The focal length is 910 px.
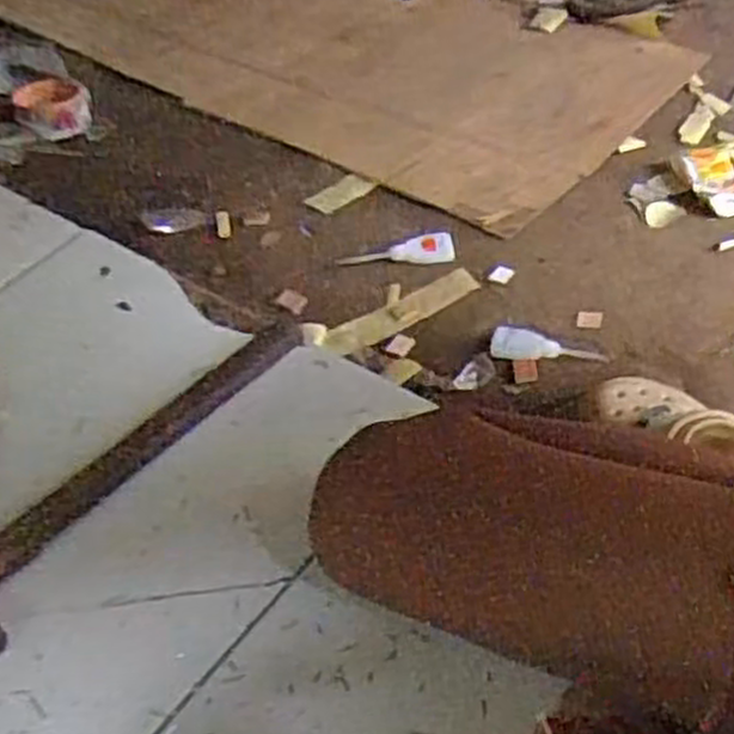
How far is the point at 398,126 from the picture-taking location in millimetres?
1145

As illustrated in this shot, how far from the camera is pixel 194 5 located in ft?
4.759

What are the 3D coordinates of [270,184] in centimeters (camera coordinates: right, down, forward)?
(-10.3, -21.4, 110.2)

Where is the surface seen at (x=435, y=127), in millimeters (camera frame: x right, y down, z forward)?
(90, -300, 1136)

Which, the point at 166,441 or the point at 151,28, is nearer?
the point at 166,441

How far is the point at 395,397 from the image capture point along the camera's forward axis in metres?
0.682

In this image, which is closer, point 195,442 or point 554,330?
point 195,442

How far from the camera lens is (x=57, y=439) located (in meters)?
0.723

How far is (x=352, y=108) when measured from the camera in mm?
1206

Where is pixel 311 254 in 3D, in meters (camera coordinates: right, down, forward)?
(-0.051, -0.118, 0.977)

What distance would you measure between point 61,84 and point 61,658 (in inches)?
34.86

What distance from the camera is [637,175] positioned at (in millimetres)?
1028

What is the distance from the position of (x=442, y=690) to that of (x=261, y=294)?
0.507 metres

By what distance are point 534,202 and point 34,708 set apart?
685mm

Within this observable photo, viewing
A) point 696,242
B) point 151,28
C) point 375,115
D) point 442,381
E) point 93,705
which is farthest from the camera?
point 151,28

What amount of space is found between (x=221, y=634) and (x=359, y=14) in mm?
1066

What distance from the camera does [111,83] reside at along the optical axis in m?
1.274

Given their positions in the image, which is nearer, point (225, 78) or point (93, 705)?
point (93, 705)

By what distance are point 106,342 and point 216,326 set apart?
0.087 m

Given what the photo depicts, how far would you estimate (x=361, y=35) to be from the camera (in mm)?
1355

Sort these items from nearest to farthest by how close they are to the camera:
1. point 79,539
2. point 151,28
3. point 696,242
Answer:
point 79,539
point 696,242
point 151,28

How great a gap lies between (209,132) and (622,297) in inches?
23.16

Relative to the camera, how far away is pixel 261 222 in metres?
1.070
